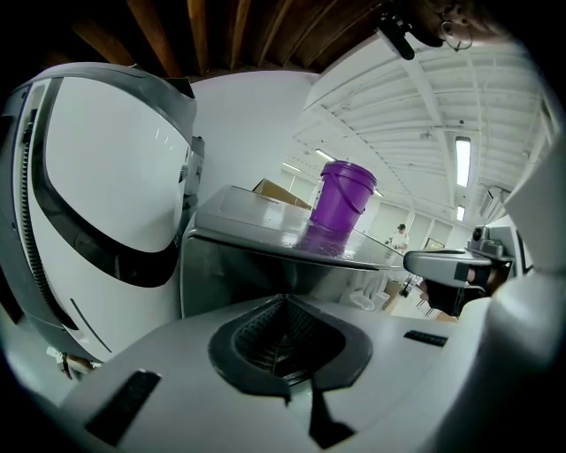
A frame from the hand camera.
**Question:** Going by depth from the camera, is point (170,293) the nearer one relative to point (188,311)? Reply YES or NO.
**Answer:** NO

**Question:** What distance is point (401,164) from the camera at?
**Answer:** roughly 7.6 feet

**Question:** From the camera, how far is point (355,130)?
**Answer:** roughly 6.9 feet

